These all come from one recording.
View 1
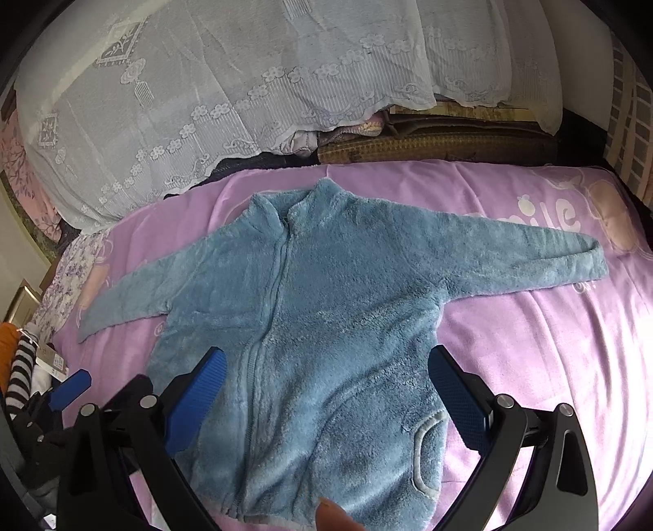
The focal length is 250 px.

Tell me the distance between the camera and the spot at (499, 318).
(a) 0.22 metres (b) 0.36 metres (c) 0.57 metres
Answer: a
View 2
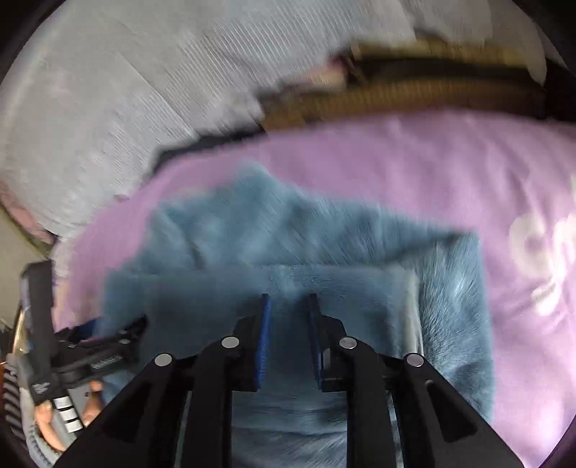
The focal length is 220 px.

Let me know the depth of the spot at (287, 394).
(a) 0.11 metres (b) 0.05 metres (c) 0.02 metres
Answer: a
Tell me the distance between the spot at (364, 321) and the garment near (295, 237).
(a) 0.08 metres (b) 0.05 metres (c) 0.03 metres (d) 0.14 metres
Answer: a
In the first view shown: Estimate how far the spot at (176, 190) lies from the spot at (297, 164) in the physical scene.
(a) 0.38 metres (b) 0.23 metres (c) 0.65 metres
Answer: a
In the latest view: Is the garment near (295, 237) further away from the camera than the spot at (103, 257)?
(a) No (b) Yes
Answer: a
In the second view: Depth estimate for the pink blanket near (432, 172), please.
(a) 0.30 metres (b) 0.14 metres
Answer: b
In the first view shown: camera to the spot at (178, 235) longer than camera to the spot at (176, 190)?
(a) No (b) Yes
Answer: a
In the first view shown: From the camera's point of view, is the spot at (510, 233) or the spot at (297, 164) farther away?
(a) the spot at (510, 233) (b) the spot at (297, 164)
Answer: b
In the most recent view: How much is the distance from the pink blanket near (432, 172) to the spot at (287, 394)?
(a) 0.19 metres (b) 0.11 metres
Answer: a
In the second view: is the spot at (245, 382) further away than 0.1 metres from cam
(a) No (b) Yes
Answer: a
